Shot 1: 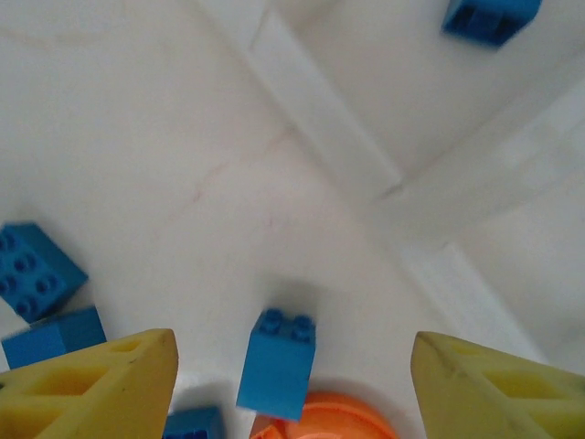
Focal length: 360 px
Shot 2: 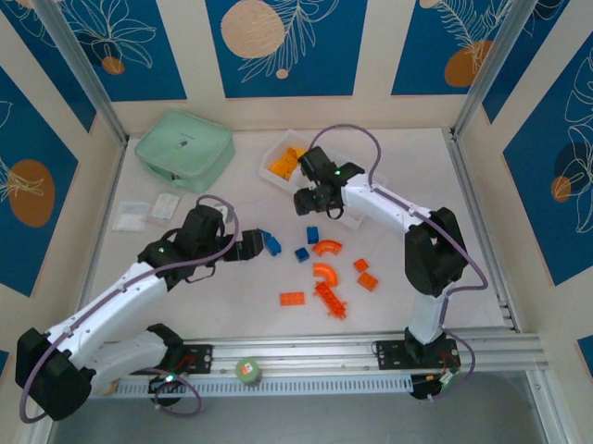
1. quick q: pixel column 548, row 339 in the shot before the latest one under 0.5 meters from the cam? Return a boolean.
true
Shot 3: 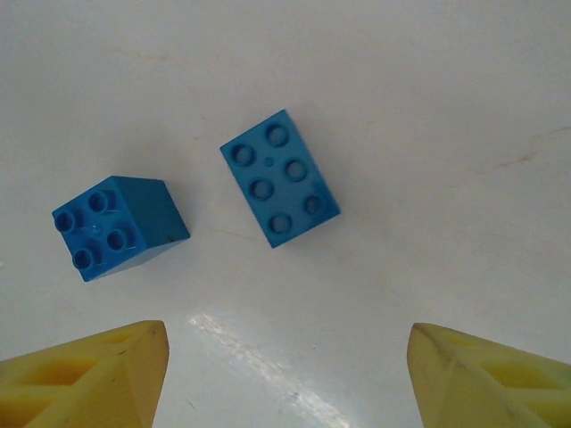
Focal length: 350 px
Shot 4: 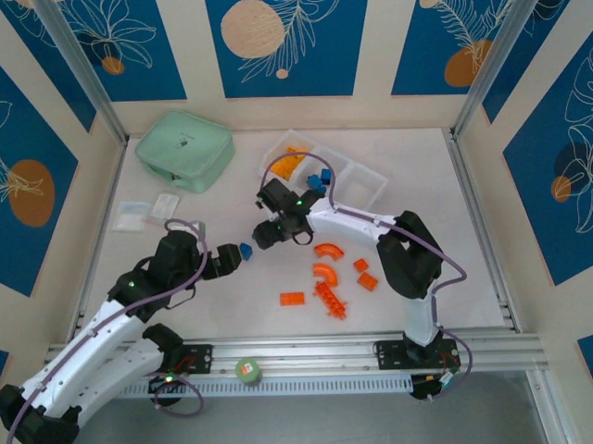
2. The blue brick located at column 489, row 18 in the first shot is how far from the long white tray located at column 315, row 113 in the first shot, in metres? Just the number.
0.10
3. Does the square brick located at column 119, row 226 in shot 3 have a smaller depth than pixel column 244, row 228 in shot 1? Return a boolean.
true
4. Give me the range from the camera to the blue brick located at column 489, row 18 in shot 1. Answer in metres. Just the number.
0.17
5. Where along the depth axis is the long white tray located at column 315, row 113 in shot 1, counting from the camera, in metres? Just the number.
0.16
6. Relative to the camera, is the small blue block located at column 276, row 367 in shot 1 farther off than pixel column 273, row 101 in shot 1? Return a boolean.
false
